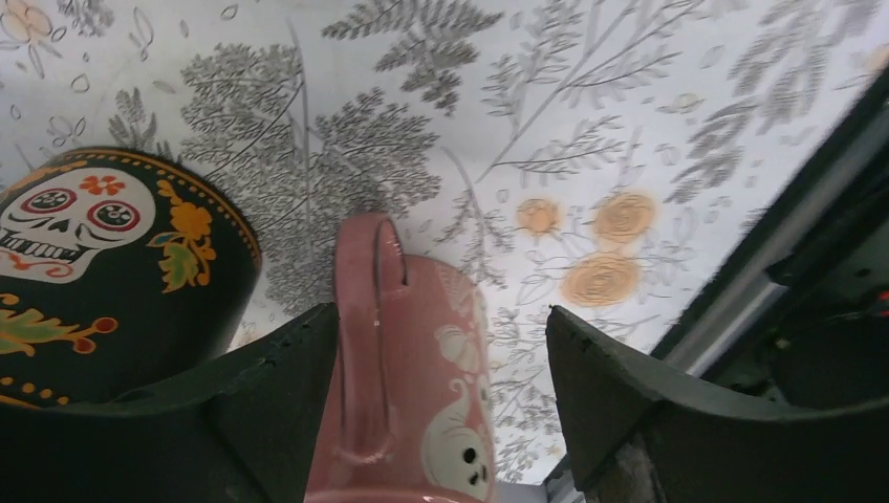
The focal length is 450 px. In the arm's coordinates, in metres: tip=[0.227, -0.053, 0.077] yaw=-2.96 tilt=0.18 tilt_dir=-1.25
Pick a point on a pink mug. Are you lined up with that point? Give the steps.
Pink mug: pixel (403, 445)
Going straight down, the gripper lands at: (445, 200)
Offset right in the picture ≈ -0.012 m
Offset up in the picture ≈ -0.036 m
Picture right, in the arm's axes = (cos(yaw), sin(yaw)) = (cos(-2.96), sin(-2.96)) = (-0.984, -0.181)
Picture up, in the arm's axes = (-sin(yaw), cos(yaw)) = (0.181, -0.984)
Move = offset right × picture right + offset up × picture up = -0.012 × (-0.984, -0.181) + (-0.036) × (0.181, -0.984) = (0.005, 0.038) m
Target = tip + move = (0.227, -0.053) + (0.005, 0.038) = (0.232, -0.015) m
Distance to move = √(0.005² + 0.038²) = 0.038 m
Lined up (within 0.02 m)? 0.038 ≥ 0.02, so no
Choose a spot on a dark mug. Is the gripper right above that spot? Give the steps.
Dark mug: pixel (131, 256)
Going straight down, the gripper lands at: (445, 200)
Offset right in the picture ≈ -0.107 m
Offset up in the picture ≈ 0.010 m (measured in the arm's xy plane; from this camera angle, the point appears below the landing spot)
Picture right, in the arm's axes = (cos(yaw), sin(yaw)) = (cos(-2.96), sin(-2.96)) = (-0.984, -0.181)
Picture up, in the arm's axes = (-sin(yaw), cos(yaw)) = (0.181, -0.984)
Move = offset right × picture right + offset up × picture up = -0.107 × (-0.984, -0.181) + 0.010 × (0.181, -0.984) = (0.107, 0.010) m
Target = tip + move = (0.227, -0.053) + (0.107, 0.010) = (0.334, -0.043) m
Distance to move = √(0.107² + 0.010²) = 0.107 m
Lined up (within 0.02 m)? 0.107 ≥ 0.02, so no
